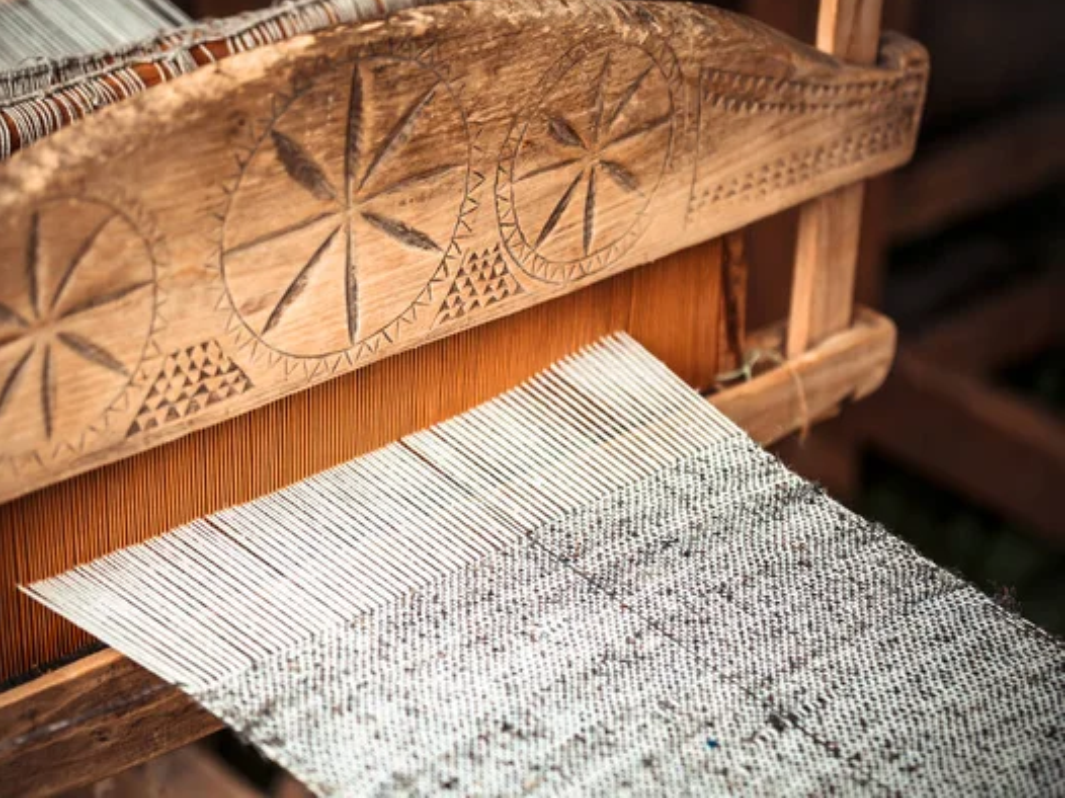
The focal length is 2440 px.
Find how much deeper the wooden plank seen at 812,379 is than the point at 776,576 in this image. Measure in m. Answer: about 0.219 m
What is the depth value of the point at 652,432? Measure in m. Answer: about 1.055 m
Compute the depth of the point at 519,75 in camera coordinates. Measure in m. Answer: about 0.975 m
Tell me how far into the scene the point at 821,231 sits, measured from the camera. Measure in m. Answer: about 1.178 m
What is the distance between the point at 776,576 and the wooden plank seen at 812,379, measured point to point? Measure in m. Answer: about 0.238 m
